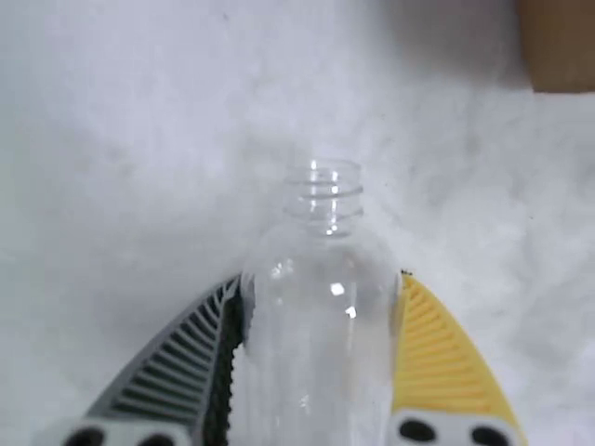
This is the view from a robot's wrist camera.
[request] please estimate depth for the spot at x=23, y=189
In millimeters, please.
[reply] approximately 133 mm
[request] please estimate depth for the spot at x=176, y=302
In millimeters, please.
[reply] approximately 141 mm
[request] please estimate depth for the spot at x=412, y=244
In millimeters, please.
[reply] approximately 129 mm
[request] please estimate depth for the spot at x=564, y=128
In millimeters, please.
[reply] approximately 116 mm
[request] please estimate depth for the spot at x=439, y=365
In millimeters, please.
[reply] approximately 103 mm
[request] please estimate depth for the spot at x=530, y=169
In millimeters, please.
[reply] approximately 120 mm
